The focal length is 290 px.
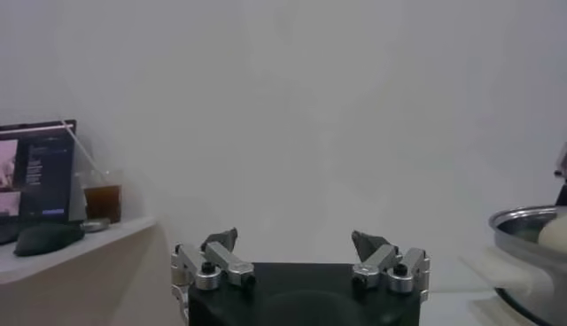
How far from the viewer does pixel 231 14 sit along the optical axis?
68.6 centimetres

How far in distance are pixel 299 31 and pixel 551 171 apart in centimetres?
62.0

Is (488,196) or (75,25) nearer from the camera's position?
(488,196)

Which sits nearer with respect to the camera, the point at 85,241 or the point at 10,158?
the point at 85,241

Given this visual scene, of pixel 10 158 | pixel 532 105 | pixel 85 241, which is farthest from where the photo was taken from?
pixel 10 158

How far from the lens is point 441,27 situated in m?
0.634

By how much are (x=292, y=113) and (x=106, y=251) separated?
582 millimetres

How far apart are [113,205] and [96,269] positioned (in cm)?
21.4

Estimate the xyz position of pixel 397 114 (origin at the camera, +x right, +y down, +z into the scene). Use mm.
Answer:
(252, -118, 647)

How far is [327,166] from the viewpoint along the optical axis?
66.6 centimetres

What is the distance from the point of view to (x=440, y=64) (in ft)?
2.083

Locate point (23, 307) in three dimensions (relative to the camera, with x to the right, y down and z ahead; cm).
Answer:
(-69.1, 37.1, 77.1)

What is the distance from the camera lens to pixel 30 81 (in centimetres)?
75.7

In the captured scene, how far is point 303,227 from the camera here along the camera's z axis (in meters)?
0.675

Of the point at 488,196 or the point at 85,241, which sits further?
the point at 488,196

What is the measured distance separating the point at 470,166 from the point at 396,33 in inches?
13.21

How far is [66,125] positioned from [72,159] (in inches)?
3.39

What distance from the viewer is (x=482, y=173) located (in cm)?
62.8

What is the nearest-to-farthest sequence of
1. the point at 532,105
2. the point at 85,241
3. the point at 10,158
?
the point at 85,241, the point at 532,105, the point at 10,158

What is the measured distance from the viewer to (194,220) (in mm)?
706

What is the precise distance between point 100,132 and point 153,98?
16.6cm

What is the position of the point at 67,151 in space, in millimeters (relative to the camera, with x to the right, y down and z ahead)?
(-527, -39, 706)

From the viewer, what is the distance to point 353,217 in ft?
2.172
